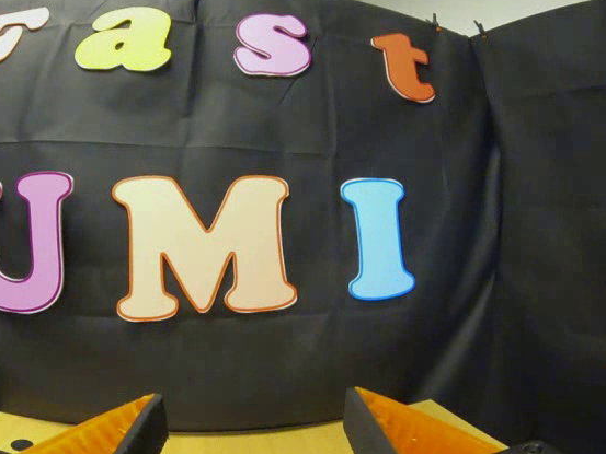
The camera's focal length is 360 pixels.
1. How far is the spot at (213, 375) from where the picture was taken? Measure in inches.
Around 24.2 inches.
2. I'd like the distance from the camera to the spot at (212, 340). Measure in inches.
Around 24.3 inches.
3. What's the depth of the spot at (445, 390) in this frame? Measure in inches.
Around 30.3 inches.
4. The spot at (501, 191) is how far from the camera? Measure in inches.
Around 32.1 inches.
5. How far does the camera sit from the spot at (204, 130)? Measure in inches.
Around 26.3 inches.
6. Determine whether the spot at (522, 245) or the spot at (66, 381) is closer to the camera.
The spot at (66, 381).
